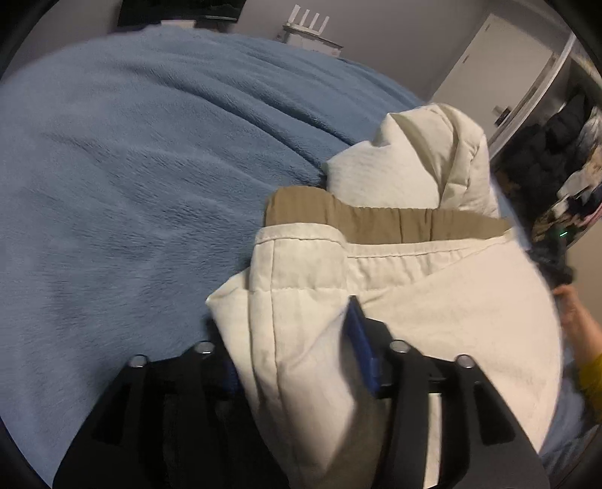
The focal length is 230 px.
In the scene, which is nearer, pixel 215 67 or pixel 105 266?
pixel 105 266

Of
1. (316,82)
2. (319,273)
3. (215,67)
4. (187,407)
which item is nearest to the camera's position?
(187,407)

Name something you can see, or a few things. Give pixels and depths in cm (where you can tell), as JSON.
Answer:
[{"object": "cream jacket", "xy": [452, 312]}, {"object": "wardrobe", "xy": [564, 151]}, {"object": "blue blanket", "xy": [132, 188], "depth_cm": 12.4}]

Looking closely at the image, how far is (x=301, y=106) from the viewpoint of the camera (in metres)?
0.273

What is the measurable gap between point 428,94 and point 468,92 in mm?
465

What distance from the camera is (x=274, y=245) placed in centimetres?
11.2

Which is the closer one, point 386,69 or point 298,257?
point 298,257

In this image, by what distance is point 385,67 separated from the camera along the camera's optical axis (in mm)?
1426

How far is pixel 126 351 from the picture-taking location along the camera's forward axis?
0.082 metres

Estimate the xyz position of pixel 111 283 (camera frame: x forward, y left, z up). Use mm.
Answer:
(94, 104, -20)

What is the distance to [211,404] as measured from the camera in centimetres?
5.3

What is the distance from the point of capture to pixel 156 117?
0.165 metres

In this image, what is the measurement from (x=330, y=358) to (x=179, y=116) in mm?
235

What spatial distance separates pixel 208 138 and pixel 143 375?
0.188 m

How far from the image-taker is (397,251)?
15.1cm

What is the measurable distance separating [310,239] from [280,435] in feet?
0.314

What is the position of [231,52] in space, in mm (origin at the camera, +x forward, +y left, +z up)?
(305, 130, 362)

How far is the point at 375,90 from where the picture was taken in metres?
0.485
